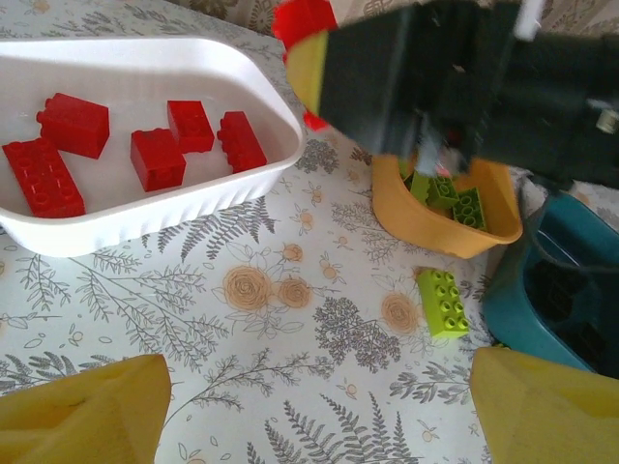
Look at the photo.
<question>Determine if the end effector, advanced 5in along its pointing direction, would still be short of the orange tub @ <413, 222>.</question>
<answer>Yes.</answer>
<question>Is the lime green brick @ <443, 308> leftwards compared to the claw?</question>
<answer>No.</answer>
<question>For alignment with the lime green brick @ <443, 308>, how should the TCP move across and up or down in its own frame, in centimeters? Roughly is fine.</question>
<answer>12cm right, then 15cm down.</answer>
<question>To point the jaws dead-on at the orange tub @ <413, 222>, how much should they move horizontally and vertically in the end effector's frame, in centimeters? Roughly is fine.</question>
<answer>10cm right, then 8cm down.</answer>
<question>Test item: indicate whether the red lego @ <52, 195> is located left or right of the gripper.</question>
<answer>Left.</answer>
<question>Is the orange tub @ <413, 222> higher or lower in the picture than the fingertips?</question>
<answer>Higher.</answer>
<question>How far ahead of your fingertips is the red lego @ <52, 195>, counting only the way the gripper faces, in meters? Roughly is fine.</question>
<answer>About 0.18m.</answer>
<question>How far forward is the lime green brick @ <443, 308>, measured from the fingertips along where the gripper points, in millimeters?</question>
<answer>About 216mm.</answer>
